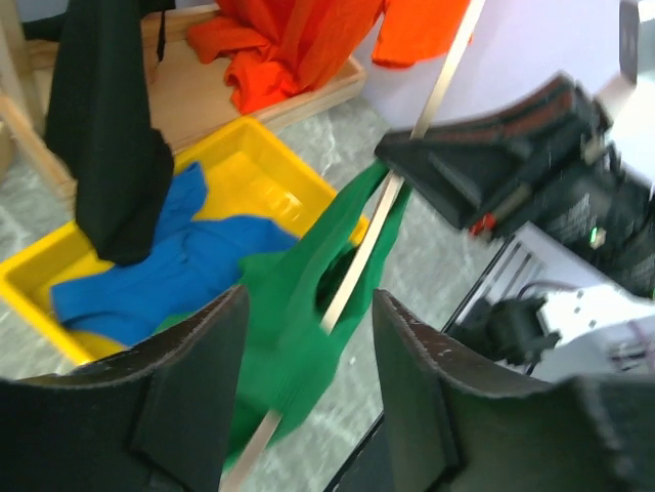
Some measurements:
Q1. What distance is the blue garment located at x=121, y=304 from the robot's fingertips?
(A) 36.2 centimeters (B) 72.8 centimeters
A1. A

